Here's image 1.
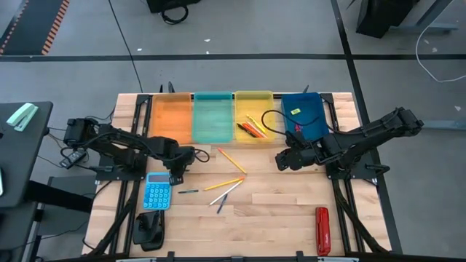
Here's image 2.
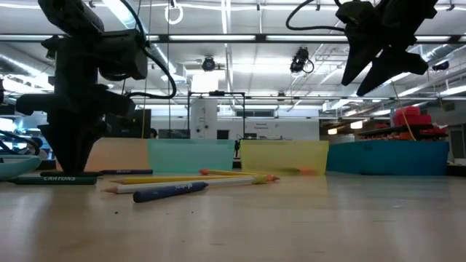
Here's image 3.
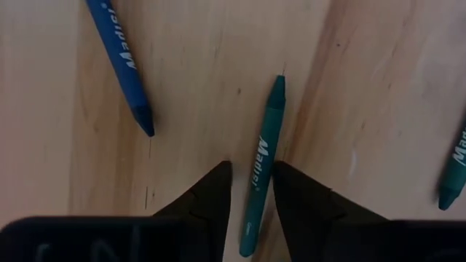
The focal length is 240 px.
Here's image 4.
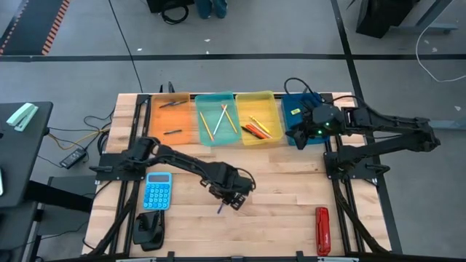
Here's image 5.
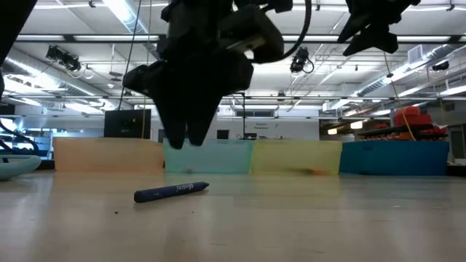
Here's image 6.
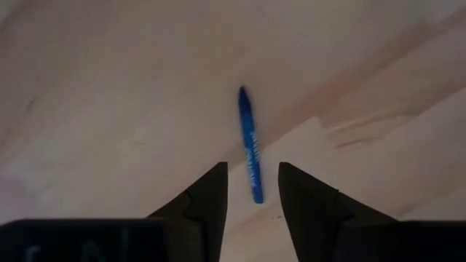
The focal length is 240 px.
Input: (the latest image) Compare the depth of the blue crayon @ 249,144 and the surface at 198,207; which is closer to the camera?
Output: The surface at 198,207.
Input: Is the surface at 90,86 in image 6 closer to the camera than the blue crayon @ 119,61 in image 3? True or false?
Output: False.
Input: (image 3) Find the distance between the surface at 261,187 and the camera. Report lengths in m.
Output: 0.101 metres.
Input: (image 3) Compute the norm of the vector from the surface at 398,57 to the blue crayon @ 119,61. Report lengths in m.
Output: 0.110 metres.
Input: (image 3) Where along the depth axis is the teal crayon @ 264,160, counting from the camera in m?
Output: 0.098 metres.
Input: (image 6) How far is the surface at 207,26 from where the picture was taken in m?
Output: 0.119 metres.
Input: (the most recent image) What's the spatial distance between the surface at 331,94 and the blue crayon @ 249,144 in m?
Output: 0.059 metres.
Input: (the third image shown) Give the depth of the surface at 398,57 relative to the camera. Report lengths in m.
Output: 0.096 metres.
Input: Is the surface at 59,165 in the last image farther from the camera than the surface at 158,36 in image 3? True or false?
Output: True.
